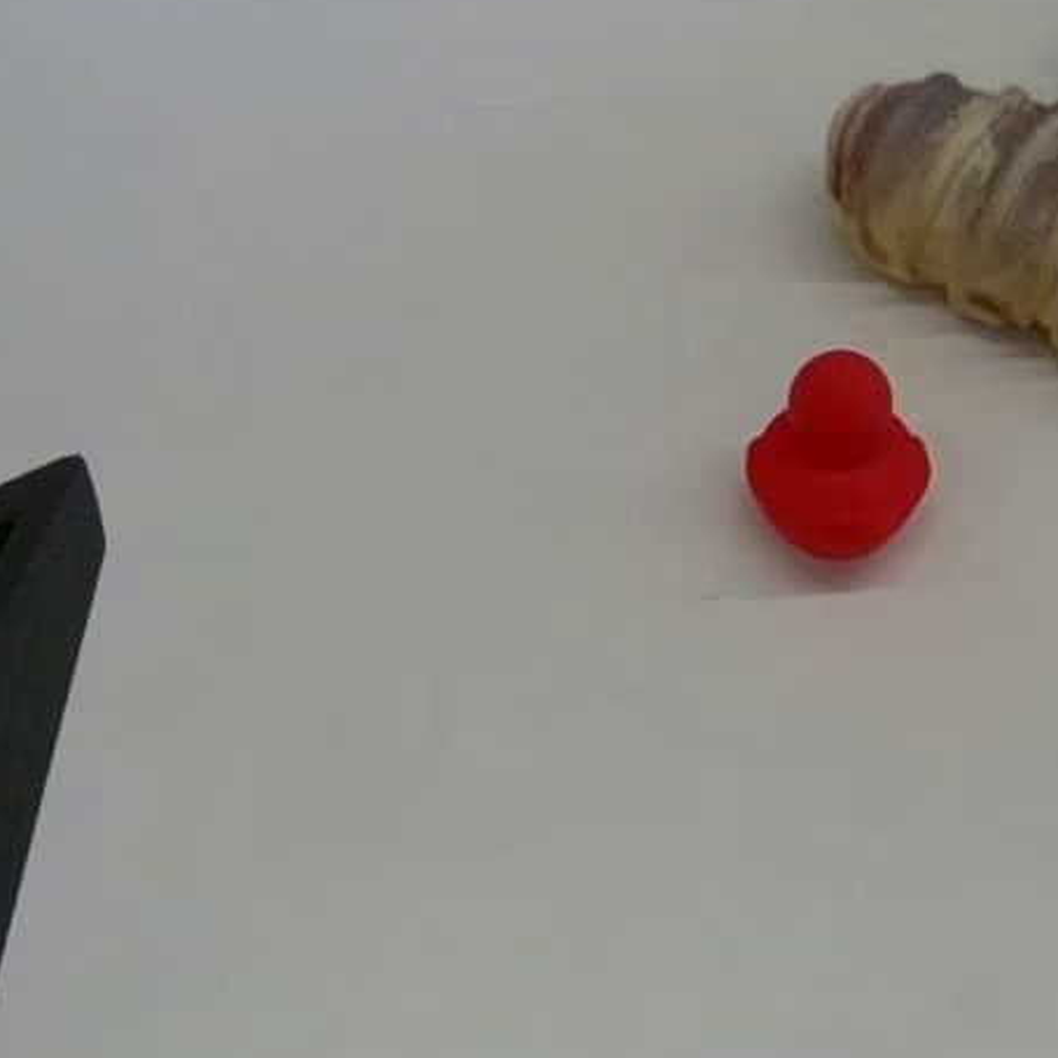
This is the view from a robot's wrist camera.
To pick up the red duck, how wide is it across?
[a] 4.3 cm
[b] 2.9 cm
a
